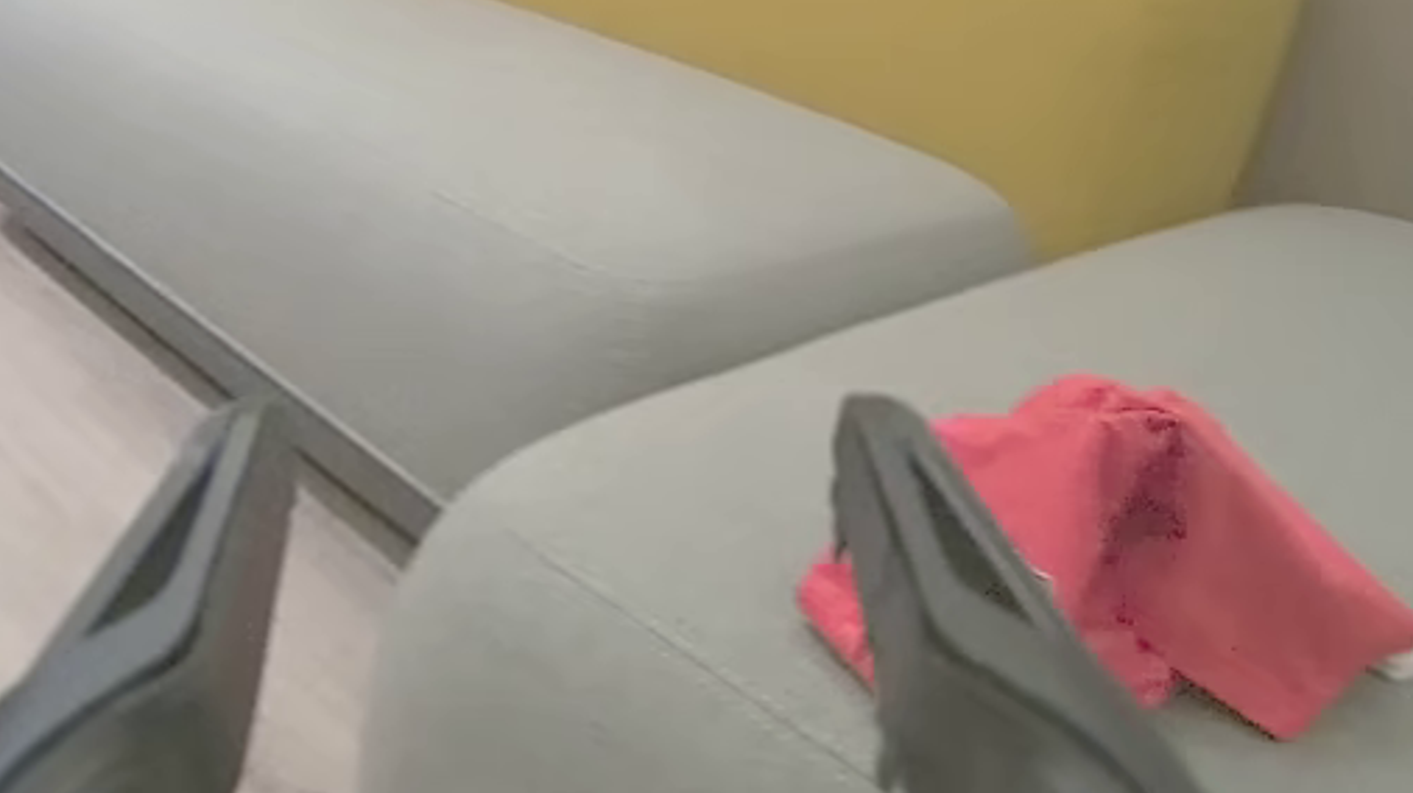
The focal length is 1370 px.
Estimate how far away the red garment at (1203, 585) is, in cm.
46.9
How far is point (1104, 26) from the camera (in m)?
1.226
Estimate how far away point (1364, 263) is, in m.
1.119
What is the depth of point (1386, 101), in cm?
131.4
